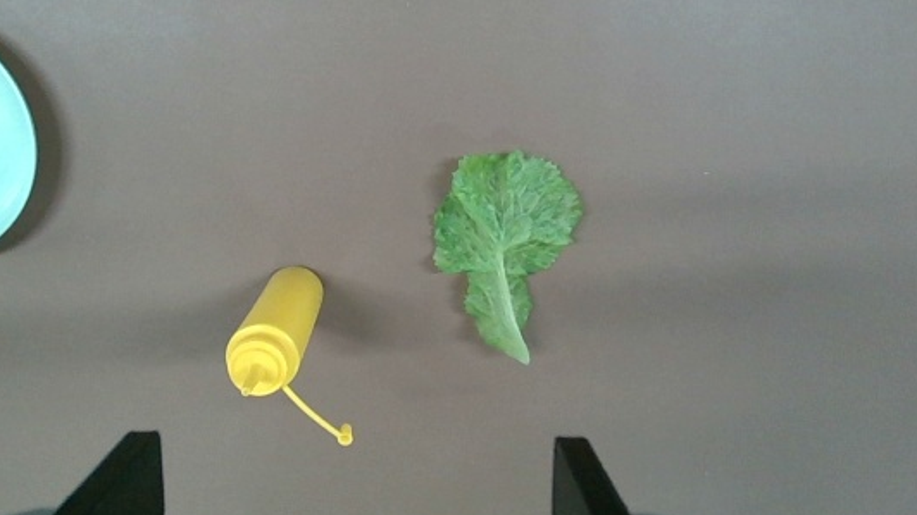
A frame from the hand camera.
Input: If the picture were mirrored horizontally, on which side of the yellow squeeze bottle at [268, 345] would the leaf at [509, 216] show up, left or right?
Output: left
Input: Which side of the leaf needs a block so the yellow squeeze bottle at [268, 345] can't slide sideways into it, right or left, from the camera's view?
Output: left
